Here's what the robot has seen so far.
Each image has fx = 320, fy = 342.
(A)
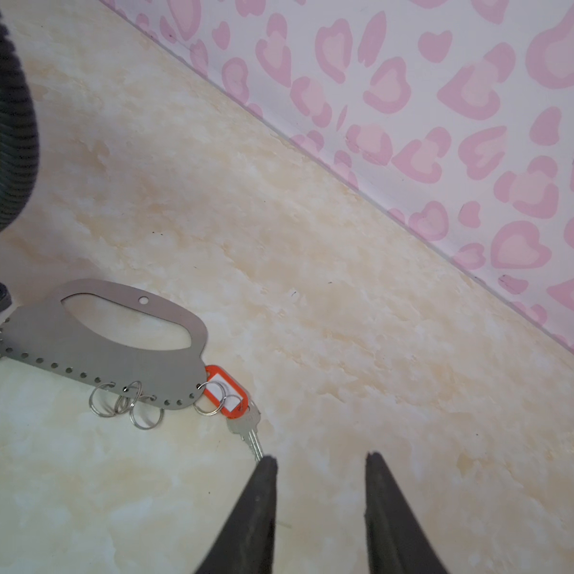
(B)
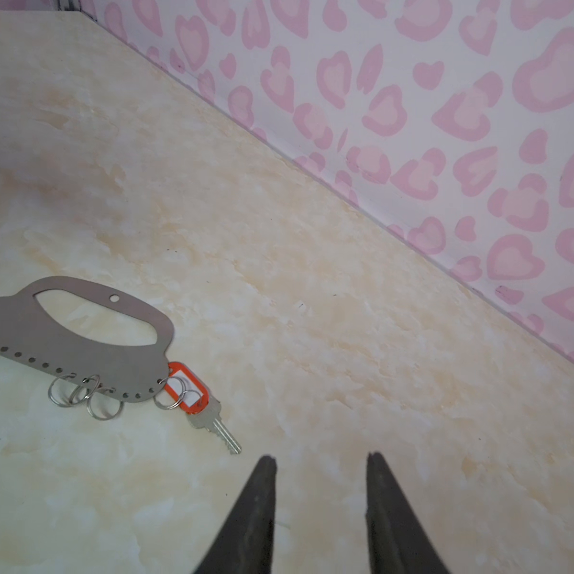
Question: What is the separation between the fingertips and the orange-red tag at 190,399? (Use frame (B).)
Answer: ~19.9 cm.

